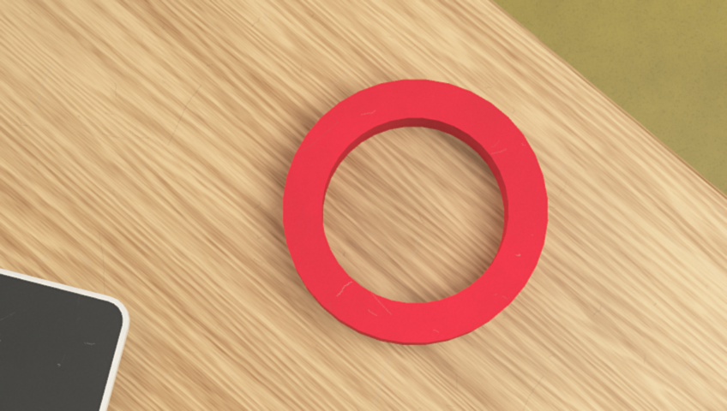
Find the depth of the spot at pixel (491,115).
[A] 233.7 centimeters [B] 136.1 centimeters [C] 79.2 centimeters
[C] 79.2 centimeters
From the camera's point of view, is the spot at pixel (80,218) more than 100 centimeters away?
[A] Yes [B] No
[B] No
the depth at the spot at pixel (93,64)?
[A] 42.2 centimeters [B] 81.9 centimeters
[B] 81.9 centimeters
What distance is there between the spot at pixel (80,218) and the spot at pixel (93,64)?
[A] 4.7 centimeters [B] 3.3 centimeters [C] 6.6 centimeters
[C] 6.6 centimeters
